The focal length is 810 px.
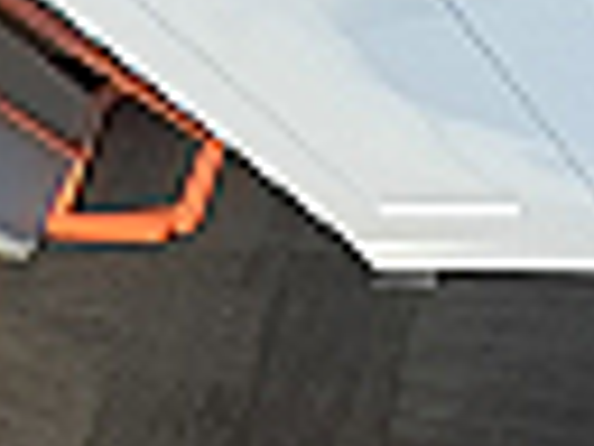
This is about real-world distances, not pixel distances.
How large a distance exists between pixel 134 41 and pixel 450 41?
34.7 cm

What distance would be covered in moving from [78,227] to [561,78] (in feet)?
4.048

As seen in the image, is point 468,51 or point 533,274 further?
point 533,274

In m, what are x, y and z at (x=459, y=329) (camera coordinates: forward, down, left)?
(1.185, 0.147, -0.224)

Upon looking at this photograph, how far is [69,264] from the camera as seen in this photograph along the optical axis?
175.9 centimetres

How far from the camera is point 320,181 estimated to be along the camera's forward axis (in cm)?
109.7

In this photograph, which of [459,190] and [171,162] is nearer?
[459,190]

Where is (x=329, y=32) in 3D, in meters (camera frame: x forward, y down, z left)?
(0.764, -0.181, -0.030)

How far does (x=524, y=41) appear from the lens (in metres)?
0.706

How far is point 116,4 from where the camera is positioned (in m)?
0.808

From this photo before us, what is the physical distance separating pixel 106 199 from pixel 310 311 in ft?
1.975

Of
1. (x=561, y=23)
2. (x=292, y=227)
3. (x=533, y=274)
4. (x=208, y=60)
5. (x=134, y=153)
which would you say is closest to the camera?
(x=561, y=23)

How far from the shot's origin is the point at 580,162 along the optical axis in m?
0.875

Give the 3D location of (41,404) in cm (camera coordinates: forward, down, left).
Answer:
(161.3, 36.3, 51.4)

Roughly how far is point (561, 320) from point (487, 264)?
0.141m

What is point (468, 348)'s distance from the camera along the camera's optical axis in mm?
1165

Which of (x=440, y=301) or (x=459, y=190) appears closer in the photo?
(x=459, y=190)

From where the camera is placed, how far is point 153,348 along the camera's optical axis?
4.930 ft

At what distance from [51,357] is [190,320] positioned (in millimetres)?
374

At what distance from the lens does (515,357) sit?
1.125 m

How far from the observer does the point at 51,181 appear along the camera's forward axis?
1.767 m

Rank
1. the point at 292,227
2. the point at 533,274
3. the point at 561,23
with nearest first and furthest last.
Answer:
the point at 561,23
the point at 533,274
the point at 292,227

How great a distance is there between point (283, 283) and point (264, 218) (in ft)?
0.481
